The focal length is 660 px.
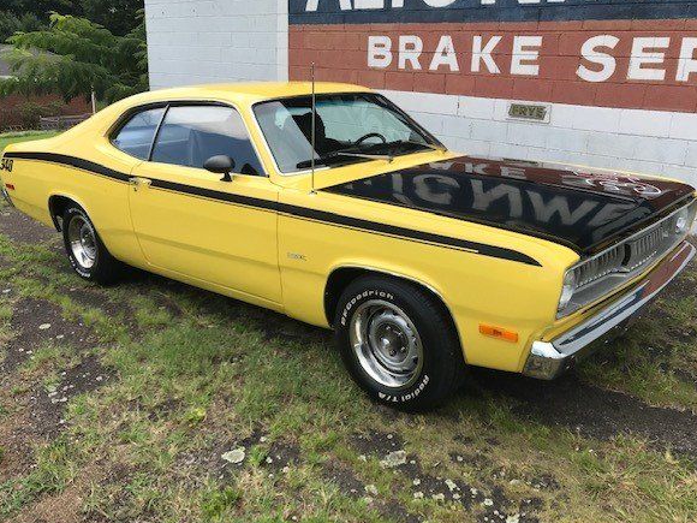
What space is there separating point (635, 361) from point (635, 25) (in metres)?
3.70

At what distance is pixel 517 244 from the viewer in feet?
9.43

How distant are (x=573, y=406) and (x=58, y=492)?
262 cm

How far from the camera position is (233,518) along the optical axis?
2.76 meters

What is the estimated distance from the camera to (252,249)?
3947 mm

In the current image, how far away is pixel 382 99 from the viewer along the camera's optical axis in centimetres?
499

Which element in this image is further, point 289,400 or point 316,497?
point 289,400

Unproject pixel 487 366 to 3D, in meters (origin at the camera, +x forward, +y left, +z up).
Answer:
(3.13, -0.66, -0.49)

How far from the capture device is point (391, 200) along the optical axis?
3.41 metres

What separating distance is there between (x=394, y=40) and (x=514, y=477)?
245 inches

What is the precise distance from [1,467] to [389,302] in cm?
203

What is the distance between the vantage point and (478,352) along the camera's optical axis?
3099mm

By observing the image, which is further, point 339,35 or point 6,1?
point 6,1

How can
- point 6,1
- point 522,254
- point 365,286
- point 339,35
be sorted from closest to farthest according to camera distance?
point 522,254
point 365,286
point 339,35
point 6,1

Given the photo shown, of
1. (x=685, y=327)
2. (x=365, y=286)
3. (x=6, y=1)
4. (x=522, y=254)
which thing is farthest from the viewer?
(x=6, y=1)

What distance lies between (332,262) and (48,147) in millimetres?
3122

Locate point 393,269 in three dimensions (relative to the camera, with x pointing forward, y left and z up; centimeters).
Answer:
(328, -22, -4)

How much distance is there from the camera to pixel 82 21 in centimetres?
1458

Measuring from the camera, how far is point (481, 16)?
724 cm

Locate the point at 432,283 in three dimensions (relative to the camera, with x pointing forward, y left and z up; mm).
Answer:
(3153, -397, -103)

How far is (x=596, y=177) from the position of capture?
4.00 m

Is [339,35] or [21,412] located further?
[339,35]

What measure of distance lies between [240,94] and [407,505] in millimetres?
2713
